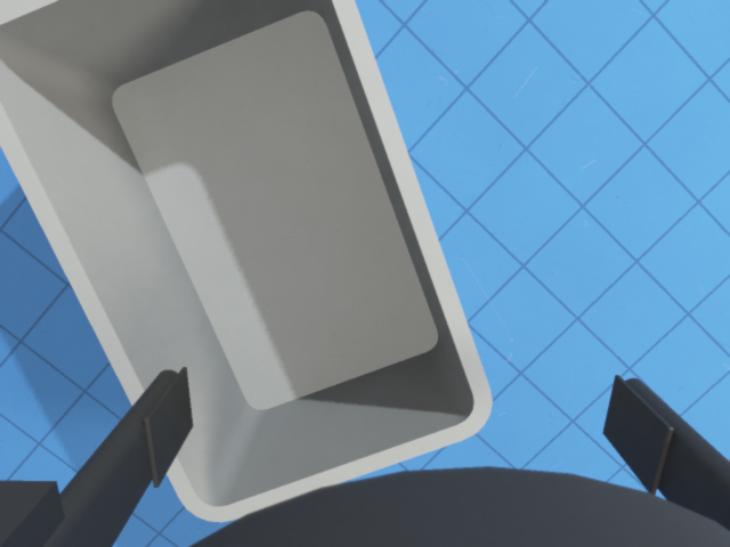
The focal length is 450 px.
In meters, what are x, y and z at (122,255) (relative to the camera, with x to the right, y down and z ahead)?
(-0.073, -0.005, 0.136)

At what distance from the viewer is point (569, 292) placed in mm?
183

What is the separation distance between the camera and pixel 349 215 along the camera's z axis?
0.173m

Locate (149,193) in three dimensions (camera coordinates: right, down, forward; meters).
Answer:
(-0.080, -0.030, 0.169)

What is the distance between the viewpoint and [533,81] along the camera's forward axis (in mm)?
168

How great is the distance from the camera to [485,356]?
0.613 ft

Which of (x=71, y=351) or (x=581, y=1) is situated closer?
(x=581, y=1)

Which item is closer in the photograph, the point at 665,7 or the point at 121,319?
the point at 121,319

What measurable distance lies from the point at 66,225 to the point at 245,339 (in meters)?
0.081

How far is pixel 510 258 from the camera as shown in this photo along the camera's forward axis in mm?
180

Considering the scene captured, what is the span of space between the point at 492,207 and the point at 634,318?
0.247ft

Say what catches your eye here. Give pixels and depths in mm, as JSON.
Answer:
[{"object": "bin", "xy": [243, 234], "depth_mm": 174}]

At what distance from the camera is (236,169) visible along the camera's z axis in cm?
17.0

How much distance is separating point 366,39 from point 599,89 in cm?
10.7

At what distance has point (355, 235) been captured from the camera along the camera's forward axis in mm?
174

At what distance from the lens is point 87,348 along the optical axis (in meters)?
0.184

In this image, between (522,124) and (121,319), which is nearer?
(121,319)

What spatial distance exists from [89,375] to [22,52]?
0.403ft
